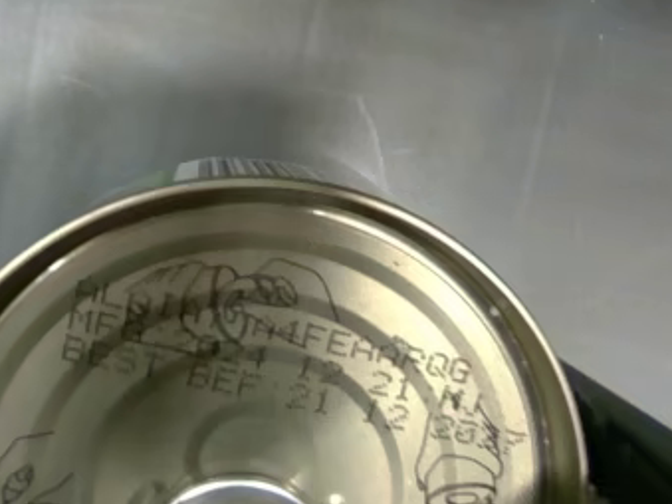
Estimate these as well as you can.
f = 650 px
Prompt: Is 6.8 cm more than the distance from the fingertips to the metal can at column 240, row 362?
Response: yes

